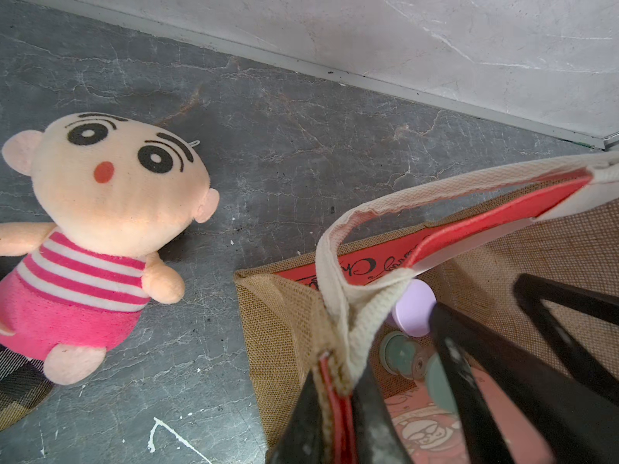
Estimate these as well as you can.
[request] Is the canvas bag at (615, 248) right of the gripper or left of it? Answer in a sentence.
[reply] In the photo, the canvas bag at (615, 248) is found to the right of the gripper.
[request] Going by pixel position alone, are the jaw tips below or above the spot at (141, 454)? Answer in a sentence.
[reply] In the frame, the jaw tips are above the spot at (141, 454).
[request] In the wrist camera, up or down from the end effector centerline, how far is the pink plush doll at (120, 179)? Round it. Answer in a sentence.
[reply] Measured in the wrist cam image, the pink plush doll's vertical distance from the end effector's aim line is 3 centimetres up.
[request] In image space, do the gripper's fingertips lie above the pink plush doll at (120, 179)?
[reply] No.
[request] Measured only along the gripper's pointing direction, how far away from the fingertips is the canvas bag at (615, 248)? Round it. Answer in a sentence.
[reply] The forward distance from the fingertips along the gripper's axis to the canvas bag at (615, 248) is 8 centimetres.
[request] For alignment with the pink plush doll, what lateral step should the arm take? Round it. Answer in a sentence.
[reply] With respect to the gripper tips, the lateral displacement of the pink plush doll is 15 centimetres to the left.
